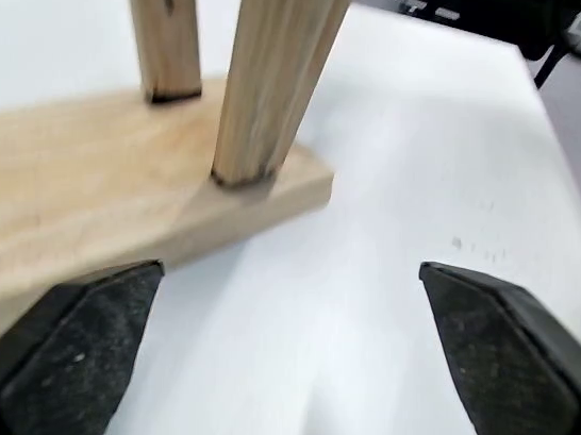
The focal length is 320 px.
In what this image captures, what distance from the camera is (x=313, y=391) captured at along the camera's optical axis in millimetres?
134

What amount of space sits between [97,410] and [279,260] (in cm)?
12.5

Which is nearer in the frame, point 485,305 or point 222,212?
point 485,305

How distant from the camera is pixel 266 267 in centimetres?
17.7

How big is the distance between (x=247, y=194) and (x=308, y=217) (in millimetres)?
50

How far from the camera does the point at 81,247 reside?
13.7 centimetres

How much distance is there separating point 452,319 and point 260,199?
0.386 feet

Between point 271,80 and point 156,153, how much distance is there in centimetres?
8.8

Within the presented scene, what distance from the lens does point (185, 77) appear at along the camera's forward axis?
0.725ft

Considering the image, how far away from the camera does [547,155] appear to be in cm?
31.7

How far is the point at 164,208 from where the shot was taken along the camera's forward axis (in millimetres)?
160

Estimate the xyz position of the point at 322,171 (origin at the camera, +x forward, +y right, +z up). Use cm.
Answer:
(20.0, 2.0, 2.8)

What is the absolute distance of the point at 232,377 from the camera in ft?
0.439

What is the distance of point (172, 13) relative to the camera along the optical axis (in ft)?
0.629

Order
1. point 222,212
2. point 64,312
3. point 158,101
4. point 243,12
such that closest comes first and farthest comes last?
1. point 64,312
2. point 243,12
3. point 222,212
4. point 158,101

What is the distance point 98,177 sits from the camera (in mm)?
167

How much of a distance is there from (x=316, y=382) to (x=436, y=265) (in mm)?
79

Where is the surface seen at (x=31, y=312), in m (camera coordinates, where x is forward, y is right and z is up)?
(0.060, -0.050, -0.018)

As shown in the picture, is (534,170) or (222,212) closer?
(222,212)

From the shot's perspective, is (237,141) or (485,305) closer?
(485,305)

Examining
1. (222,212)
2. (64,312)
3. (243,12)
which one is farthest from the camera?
(222,212)

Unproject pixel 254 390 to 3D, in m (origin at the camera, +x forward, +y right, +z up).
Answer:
(0.131, -0.015, -0.073)

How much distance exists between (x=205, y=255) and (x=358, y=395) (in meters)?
0.102
